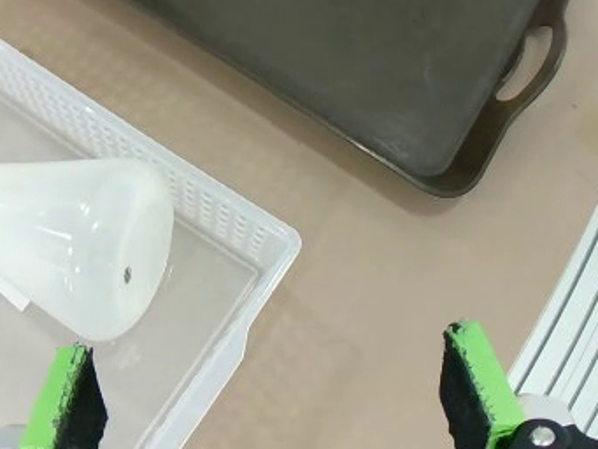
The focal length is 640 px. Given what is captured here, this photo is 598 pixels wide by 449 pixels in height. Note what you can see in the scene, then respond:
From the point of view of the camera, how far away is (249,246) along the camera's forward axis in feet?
1.254

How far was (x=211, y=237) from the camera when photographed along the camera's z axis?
40.2 centimetres

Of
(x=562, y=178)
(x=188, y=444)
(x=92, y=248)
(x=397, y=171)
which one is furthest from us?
(x=562, y=178)

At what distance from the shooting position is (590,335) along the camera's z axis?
0.572 meters

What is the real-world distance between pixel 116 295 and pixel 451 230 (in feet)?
0.751

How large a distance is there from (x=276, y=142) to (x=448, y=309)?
0.161 metres

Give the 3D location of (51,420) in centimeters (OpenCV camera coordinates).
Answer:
(-4.3, 3.6, 10.4)

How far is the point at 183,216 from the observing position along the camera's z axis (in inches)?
15.88

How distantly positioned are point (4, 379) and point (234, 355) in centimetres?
16.3

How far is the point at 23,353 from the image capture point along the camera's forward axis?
0.372 meters

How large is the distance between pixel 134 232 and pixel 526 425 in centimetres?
26.2

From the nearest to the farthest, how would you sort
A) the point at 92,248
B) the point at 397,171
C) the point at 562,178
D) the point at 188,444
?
the point at 92,248
the point at 188,444
the point at 397,171
the point at 562,178

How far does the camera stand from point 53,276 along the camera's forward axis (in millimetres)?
311

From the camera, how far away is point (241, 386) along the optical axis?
0.388 metres

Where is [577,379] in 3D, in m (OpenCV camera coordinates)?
(0.268, 0.151, 0.561)

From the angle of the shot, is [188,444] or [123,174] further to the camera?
[188,444]

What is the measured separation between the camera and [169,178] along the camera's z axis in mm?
357

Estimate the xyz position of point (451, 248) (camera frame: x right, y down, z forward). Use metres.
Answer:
(0.104, 0.017, 0.427)

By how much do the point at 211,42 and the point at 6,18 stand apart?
16.2 centimetres

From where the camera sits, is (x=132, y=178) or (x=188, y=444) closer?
(x=132, y=178)

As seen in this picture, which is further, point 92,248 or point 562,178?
point 562,178

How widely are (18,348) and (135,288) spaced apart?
104 millimetres

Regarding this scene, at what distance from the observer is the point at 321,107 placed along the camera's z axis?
0.437 meters
